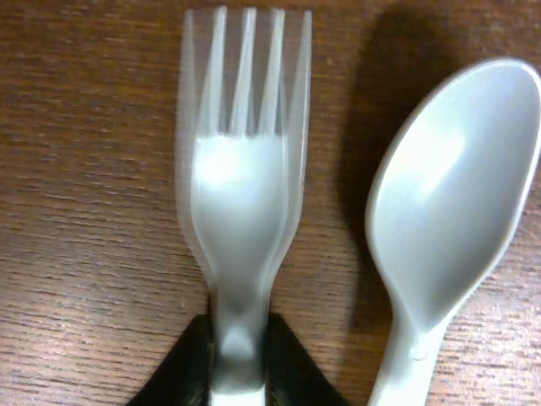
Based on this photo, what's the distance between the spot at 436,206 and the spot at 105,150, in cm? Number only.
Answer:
7.7
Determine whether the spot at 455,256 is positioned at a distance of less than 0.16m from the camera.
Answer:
yes
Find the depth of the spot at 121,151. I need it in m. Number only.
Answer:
0.085
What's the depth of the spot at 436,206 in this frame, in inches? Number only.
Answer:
3.2
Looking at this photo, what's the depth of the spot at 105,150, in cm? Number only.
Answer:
8.5
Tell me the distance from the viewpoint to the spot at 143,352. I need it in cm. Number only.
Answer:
10.2
